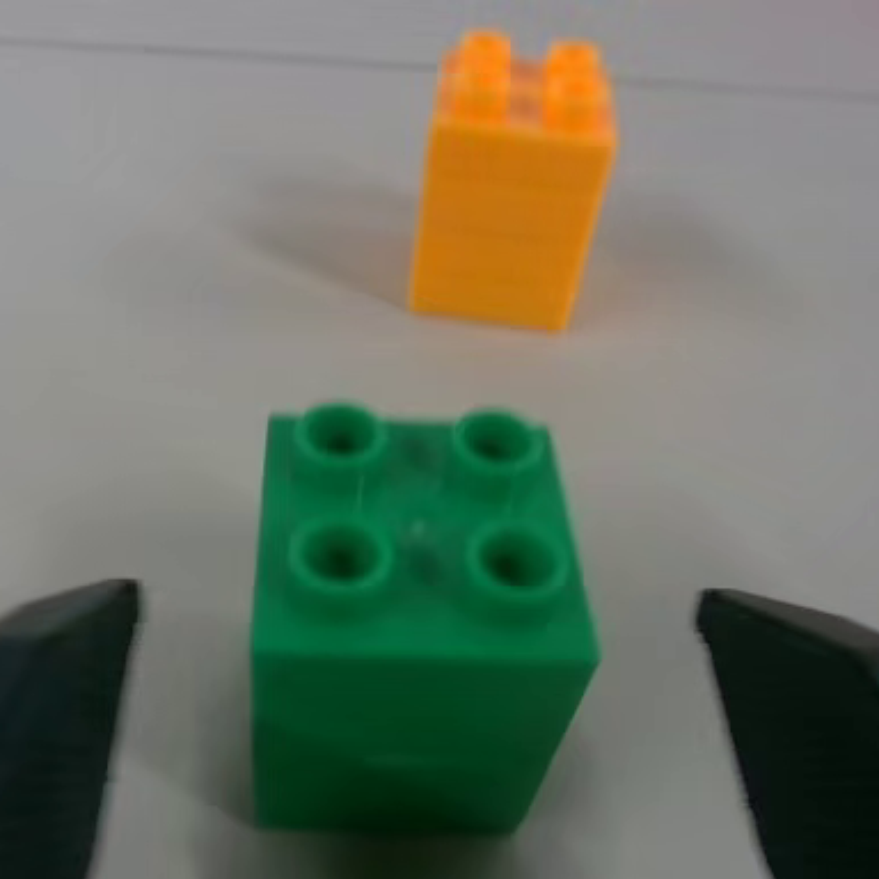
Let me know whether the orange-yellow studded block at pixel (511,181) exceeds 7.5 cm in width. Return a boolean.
false

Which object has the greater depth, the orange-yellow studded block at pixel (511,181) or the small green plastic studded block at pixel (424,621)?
the orange-yellow studded block

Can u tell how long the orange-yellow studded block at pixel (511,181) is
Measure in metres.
0.050 m

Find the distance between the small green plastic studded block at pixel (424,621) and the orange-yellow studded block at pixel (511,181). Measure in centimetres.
11.0 cm

